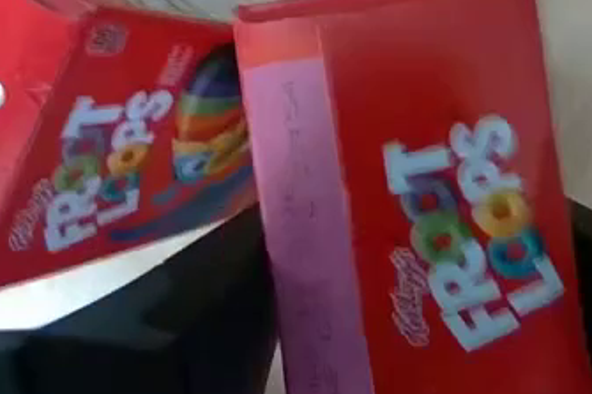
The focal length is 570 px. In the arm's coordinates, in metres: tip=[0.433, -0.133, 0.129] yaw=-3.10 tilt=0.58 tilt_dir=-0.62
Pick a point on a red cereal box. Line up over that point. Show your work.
Red cereal box: at (394, 80)
Where the gripper would land: (422, 221)
Error right in the picture ≈ 0.011 m (measured in the arm's xy plane; from this camera angle, the point appears left of the landing spot)
Error up in the picture ≈ 0.025 m
Picture right, in the arm's axes = (cos(yaw), sin(yaw)) = (cos(-3.10), sin(-3.10)) = (-0.999, -0.042)
Picture up, in the arm's axes = (-sin(yaw), cos(yaw)) = (0.042, -0.999)
Move = error right × picture right + error up × picture up = 0.011 × (-0.999, -0.042) + 0.025 × (0.042, -0.999) = (-0.010, -0.025) m
New position = tip + move = (0.433, -0.133) + (-0.010, -0.025) = (0.423, -0.158) m
Distance to move = √((-0.010)² + (-0.025)²) = 0.027 m
Lined up to begin with (within 0.02 m)? 0.027 ≥ 0.02, so no
